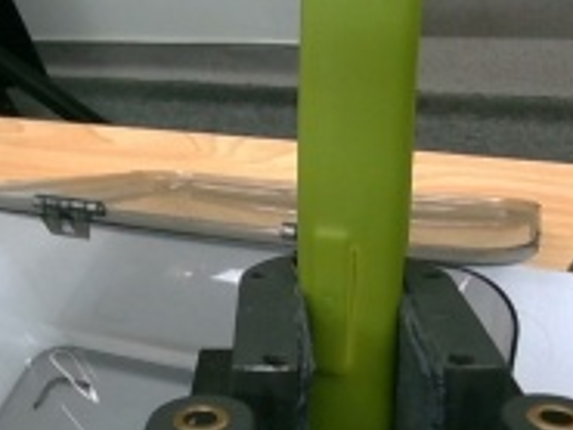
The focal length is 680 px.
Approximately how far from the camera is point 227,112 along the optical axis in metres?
1.534

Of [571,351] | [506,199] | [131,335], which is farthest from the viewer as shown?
[506,199]

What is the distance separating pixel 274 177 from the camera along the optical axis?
0.425m

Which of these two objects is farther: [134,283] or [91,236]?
[134,283]

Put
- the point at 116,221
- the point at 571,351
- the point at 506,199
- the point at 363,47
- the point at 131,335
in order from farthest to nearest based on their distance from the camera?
1. the point at 506,199
2. the point at 131,335
3. the point at 571,351
4. the point at 116,221
5. the point at 363,47

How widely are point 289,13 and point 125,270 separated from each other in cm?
128.3

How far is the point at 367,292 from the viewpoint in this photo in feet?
0.256

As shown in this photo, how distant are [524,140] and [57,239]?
3.795ft

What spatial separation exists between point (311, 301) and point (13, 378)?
289 mm

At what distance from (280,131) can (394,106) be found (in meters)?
1.390

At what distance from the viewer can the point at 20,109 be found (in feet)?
5.279

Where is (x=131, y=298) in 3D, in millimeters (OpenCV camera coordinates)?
(-71, 38, 305)

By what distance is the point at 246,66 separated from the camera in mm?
1603

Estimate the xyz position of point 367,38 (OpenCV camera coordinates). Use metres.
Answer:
(0.009, -0.019, 0.074)

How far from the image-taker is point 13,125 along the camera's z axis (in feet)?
1.725

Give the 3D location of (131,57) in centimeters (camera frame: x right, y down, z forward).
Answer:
(-38.3, -38.7, 169.5)

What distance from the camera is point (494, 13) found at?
1.592 metres

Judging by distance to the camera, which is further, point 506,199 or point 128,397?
point 506,199

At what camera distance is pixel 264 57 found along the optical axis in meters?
1.569

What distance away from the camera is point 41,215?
0.259 meters

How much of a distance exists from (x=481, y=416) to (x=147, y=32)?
1661mm

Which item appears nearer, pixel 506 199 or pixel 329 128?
pixel 329 128
